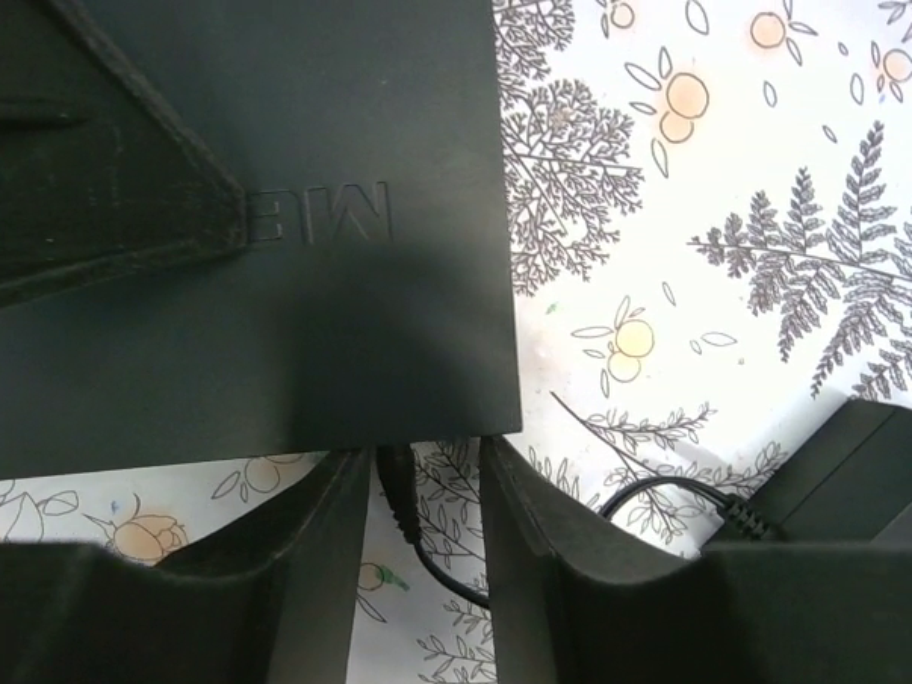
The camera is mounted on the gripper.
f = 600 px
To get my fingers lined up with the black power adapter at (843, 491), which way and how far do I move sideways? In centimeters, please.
right: 9.7 cm
